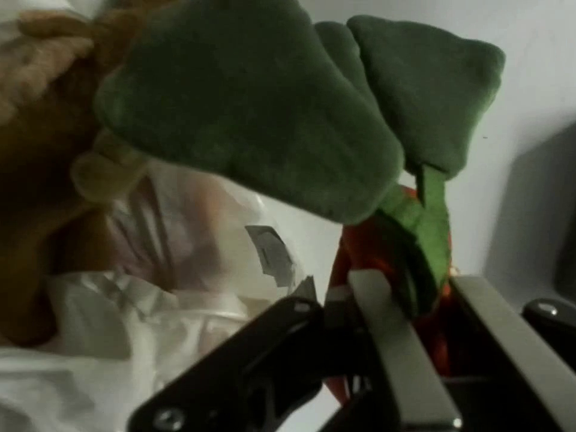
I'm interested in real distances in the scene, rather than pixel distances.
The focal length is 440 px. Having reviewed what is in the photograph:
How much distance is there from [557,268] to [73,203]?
29.5 centimetres

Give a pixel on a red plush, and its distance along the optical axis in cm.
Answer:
[368,248], 12.1 cm

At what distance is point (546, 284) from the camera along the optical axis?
0.936 feet

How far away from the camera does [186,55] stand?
110 millimetres

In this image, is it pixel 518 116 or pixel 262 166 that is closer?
pixel 262 166

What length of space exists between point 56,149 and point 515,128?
9.93 inches

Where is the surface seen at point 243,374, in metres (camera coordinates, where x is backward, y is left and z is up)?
(-0.091, 0.009, -0.032)

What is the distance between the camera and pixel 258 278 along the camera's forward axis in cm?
27.6

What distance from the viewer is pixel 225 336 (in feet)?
0.90

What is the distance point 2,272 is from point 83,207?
5.4cm

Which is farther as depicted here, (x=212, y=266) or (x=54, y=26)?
(x=212, y=266)

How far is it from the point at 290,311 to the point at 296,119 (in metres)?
0.05

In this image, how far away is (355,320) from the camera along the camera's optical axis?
113 millimetres

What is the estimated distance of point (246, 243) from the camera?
0.27 metres

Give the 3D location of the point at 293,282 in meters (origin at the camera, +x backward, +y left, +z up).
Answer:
(-0.270, -0.003, -0.041)

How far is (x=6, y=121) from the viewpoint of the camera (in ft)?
0.65

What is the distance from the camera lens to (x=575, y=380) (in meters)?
0.08

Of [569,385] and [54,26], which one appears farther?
[54,26]
